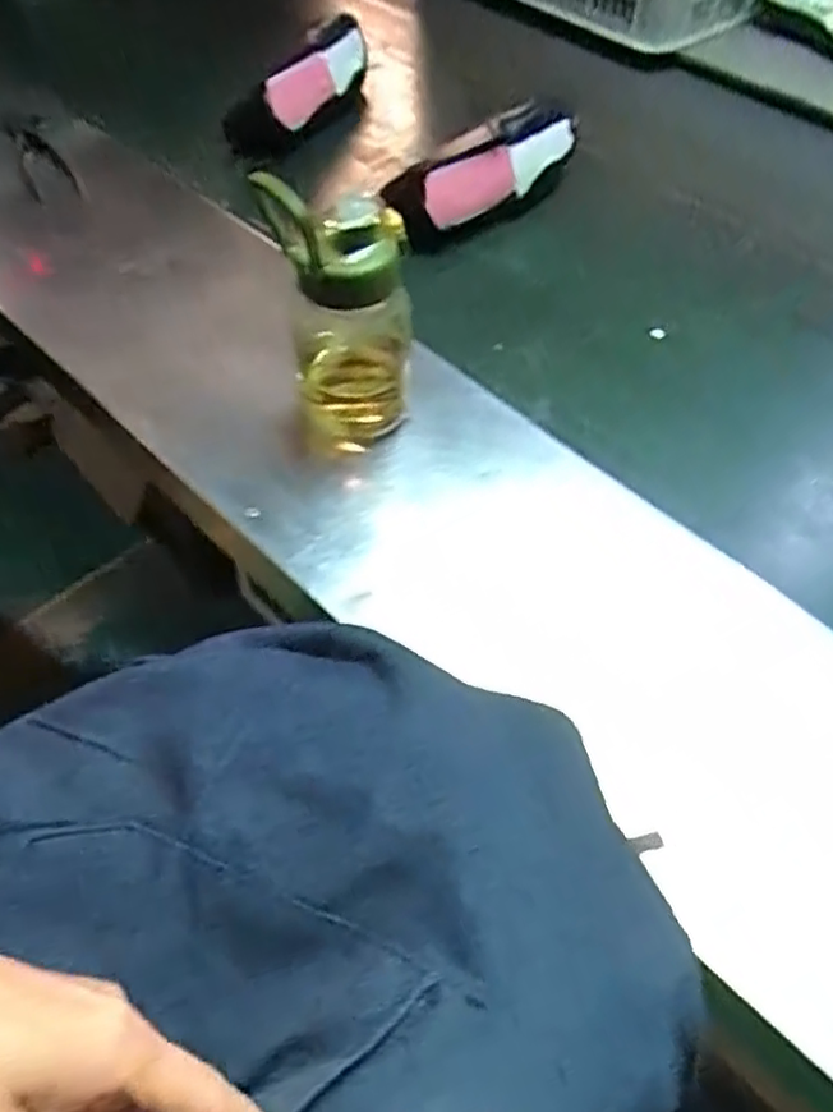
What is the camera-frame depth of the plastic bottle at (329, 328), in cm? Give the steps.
Edge pixels: (279, 178), (345, 452)
True size parallel to the image plane: about 20.3 cm
Size in the image = sqrt((345 - 279)^2 + (452 - 178)^2) = 282 px
Focal length: about 830 px
Distance from the camera = focal length * true size / size in the image = 830 * 20.3 / 282 = 59.7 cm
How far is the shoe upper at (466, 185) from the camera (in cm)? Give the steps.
Edge pixels: (404, 227), (577, 123)
True size parallel to the image plane: about 21.4 cm
Size in the image = sqrt((577 - 404)^2 + (227 - 123)^2) = 202 px
Distance from the camera = focal length * true size / size in the image = 830 * 21.4 / 202 = 87.9 cm
